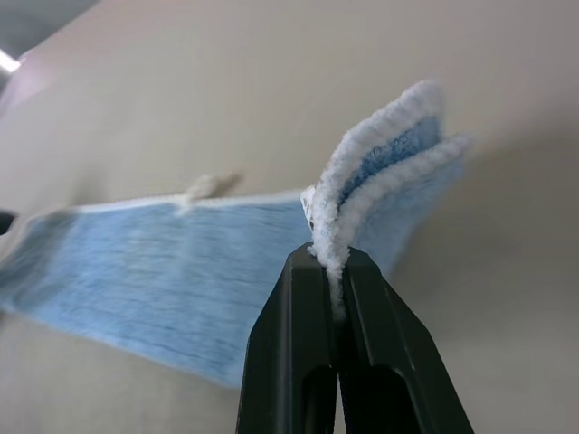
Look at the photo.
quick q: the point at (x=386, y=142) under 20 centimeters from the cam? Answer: Yes.
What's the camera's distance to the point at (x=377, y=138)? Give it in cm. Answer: 8.9 centimeters.
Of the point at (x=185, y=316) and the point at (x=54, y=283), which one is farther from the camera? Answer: The point at (x=54, y=283).
